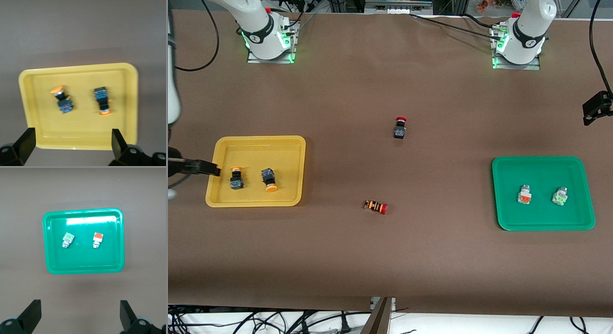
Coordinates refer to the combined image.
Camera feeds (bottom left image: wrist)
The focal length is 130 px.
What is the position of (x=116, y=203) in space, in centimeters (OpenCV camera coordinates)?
(14.0, -19.7, 55.0)

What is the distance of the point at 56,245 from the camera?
1.958 feet

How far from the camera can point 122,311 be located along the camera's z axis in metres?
0.13

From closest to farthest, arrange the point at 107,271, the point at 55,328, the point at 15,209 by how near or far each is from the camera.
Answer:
the point at 107,271 → the point at 15,209 → the point at 55,328

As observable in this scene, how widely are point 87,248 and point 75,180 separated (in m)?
0.29

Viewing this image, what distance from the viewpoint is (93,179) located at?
0.55 m

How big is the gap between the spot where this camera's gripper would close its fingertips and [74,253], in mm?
433

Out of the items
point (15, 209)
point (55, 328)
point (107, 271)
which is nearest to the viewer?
point (107, 271)

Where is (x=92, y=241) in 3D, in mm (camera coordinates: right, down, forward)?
(40, -41, 578)

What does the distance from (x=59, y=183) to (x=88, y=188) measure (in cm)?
12.3

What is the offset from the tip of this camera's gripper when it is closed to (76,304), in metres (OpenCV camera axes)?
(-0.029, 0.184, 0.452)

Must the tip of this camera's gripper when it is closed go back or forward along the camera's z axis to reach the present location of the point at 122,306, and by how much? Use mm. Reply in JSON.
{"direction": "back", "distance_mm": 27}

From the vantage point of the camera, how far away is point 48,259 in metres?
0.58

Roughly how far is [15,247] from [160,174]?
687 millimetres

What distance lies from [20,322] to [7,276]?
23.88 inches

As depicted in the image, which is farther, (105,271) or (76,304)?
(76,304)

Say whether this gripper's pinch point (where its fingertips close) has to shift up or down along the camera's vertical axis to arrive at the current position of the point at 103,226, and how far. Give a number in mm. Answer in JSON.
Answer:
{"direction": "up", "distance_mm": 169}

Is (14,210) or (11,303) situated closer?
(14,210)

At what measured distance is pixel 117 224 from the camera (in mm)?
553

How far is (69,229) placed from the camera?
58.3cm

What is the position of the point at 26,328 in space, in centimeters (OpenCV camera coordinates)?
(-4.9, 6.7, 11.6)

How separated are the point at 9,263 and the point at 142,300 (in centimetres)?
62.6

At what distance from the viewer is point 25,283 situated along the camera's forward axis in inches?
24.87

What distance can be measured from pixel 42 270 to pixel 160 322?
1.925 ft

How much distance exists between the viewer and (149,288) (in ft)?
1.88

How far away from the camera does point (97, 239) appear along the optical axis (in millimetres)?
544

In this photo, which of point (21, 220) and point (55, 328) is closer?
point (21, 220)
